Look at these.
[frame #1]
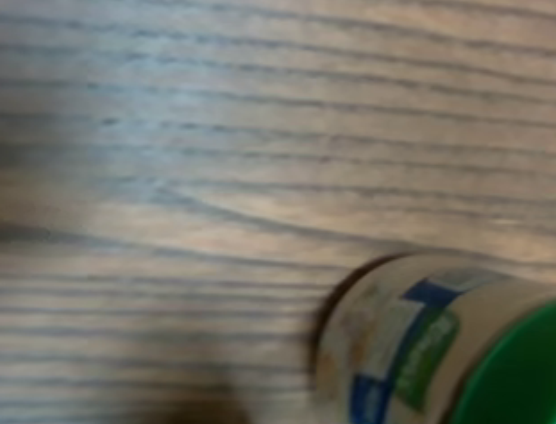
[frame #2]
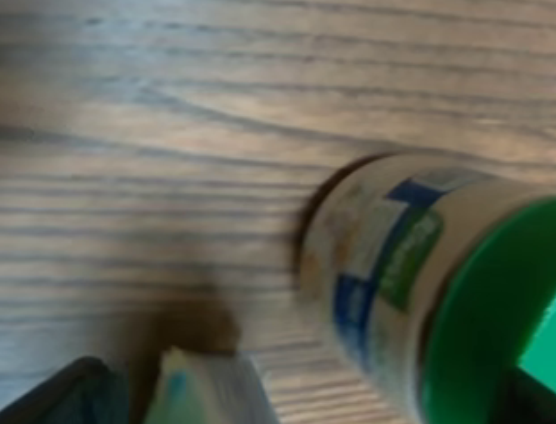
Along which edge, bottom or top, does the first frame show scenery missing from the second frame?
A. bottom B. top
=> B
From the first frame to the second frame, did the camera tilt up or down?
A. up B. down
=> B
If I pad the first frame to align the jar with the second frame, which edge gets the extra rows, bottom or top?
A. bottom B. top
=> A
